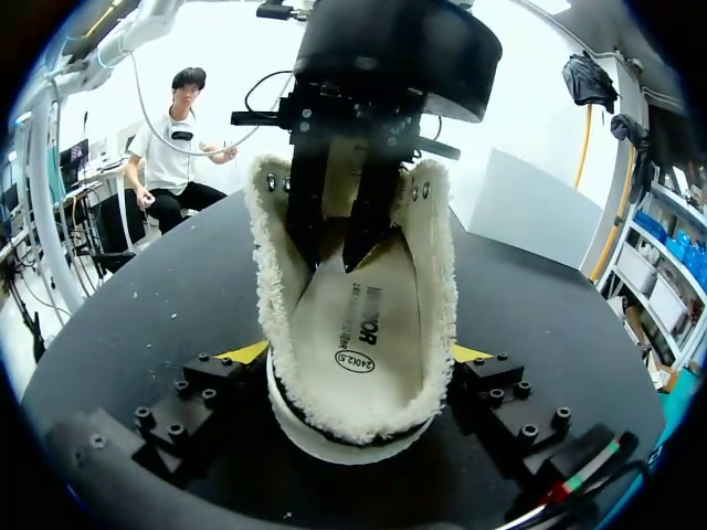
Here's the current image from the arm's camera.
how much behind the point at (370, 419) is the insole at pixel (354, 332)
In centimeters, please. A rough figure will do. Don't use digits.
Four centimetres.

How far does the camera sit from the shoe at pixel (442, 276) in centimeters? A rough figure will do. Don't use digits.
Nine centimetres.

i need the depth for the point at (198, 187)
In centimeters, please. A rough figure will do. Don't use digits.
One hundred nine centimetres.

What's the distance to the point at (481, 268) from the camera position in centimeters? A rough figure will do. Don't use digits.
Twenty-four centimetres.

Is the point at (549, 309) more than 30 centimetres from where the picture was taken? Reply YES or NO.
NO.

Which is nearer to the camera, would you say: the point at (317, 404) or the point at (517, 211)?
The point at (317, 404).

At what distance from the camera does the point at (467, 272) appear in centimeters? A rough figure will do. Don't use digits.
Twenty-three centimetres.

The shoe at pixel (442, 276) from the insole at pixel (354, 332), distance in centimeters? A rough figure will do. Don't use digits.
Five centimetres.

